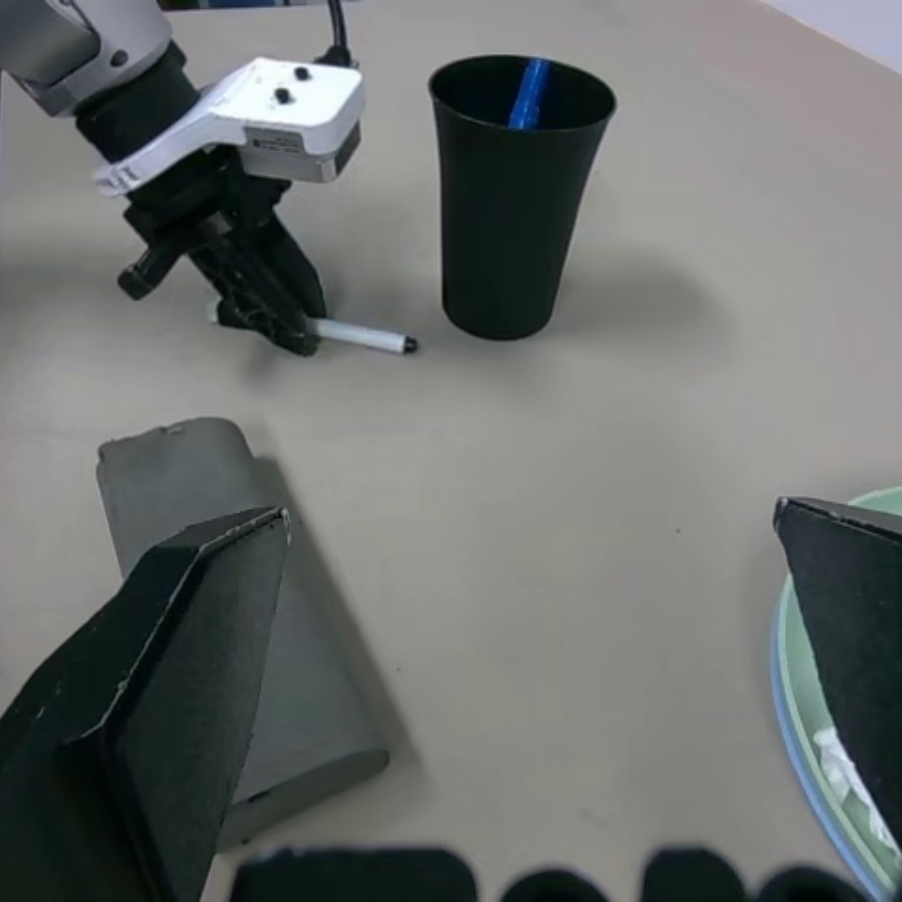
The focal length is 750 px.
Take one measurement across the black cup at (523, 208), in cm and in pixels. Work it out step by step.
Physical span ≈ 12.5 cm
Edge pixels: (523, 57), (523, 337)
Apparent span = 337 - 57 = 280 px
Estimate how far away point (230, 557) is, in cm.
8.4
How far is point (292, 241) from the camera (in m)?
0.335
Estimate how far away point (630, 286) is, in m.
0.392
